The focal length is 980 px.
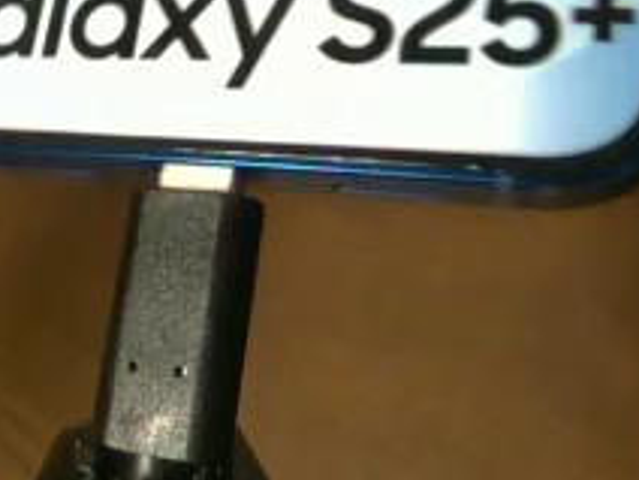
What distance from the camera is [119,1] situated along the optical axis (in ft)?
0.294

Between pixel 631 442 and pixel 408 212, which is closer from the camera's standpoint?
pixel 631 442

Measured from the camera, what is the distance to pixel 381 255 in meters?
0.366

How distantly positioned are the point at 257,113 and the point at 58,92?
0.020 metres

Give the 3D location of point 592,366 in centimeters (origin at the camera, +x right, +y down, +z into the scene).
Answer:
(8.4, 3.9, 33.7)

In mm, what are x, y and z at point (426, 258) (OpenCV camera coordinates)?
(36, 6, 363)

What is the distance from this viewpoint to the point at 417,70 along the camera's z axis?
82 millimetres

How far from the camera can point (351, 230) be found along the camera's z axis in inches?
14.69

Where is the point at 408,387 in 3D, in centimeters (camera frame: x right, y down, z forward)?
(2.8, 4.9, 34.3)

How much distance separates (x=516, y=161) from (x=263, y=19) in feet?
0.081

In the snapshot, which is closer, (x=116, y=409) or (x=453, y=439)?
(x=116, y=409)

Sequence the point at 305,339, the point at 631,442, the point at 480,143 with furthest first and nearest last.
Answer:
the point at 305,339
the point at 631,442
the point at 480,143

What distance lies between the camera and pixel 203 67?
86mm

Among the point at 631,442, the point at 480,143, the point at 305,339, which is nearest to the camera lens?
the point at 480,143

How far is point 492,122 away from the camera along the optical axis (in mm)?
80

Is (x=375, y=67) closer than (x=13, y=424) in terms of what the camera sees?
Yes

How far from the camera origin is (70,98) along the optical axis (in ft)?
0.290

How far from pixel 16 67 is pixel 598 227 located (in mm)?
295

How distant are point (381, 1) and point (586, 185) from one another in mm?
22

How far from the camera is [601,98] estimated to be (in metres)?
0.080

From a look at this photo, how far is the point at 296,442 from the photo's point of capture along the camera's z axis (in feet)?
1.117

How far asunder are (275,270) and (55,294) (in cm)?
8.9

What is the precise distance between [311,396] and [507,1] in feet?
0.902
